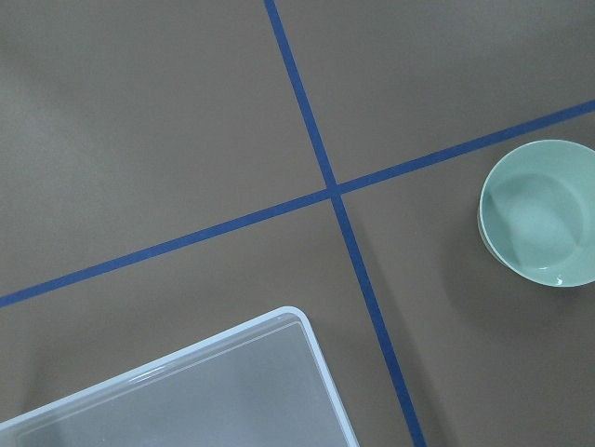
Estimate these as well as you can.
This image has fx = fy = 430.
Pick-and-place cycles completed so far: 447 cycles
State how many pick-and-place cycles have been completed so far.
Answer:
So far, 447 cycles have been completed.
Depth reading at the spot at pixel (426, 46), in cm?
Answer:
41.4 centimetres.
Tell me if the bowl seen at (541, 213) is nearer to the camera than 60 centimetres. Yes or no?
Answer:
Yes.
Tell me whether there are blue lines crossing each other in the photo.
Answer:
Yes, two blue lines cross each other.
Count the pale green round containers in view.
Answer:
Just one.
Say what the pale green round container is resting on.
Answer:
The pale green round container is resting on the grey-brown surface.
